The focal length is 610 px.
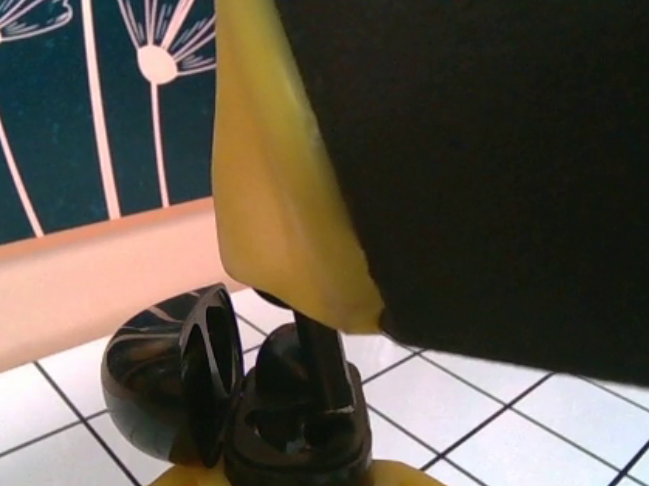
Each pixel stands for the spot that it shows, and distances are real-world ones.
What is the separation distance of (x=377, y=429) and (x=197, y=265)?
0.27 m

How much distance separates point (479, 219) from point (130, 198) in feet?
1.82

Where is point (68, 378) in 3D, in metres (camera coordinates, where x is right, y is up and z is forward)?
(-0.221, -0.117, 0.508)

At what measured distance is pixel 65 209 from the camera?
0.52m

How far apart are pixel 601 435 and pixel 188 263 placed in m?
0.42

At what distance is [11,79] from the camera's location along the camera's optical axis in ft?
1.47

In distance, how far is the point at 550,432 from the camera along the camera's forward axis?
518 millimetres

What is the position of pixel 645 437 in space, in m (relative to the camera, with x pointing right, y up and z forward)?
(0.270, -0.164, 0.526)

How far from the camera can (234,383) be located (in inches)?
3.87

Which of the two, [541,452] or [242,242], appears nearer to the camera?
[242,242]

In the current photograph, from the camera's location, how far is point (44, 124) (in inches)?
18.81

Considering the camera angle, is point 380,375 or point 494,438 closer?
point 494,438

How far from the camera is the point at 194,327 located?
8.9 centimetres

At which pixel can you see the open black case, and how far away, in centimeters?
(288, 437), 8.2 centimeters

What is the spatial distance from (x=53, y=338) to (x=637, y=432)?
0.52 m

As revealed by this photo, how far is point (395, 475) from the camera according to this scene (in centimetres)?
8.3

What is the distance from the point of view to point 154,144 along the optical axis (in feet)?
1.84

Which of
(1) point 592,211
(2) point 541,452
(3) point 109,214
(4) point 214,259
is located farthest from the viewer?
(4) point 214,259

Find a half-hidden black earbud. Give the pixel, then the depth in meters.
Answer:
[322,352], 0.088 meters
